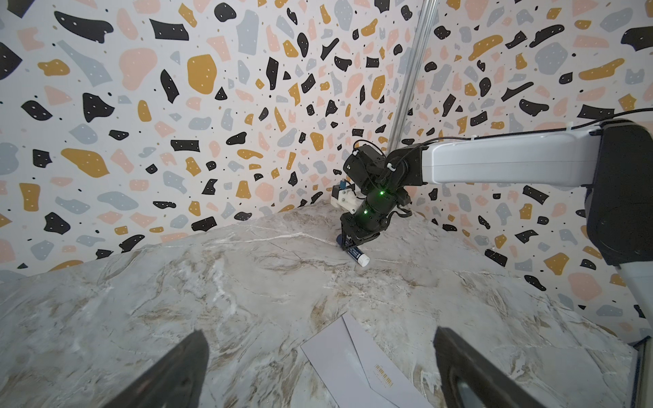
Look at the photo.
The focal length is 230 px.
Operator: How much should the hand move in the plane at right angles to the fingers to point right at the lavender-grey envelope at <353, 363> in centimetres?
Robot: Move 5.4 cm to the right and 27.3 cm down.
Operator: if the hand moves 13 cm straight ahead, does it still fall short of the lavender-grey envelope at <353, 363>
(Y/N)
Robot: Y
